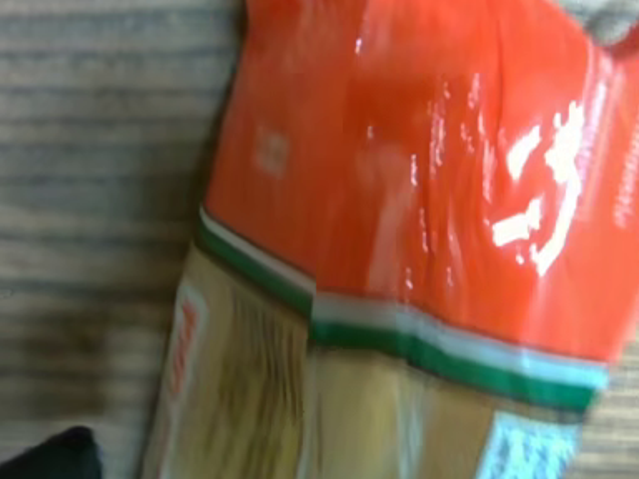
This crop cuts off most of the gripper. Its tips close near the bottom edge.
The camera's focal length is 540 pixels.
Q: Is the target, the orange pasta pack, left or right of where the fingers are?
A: Right
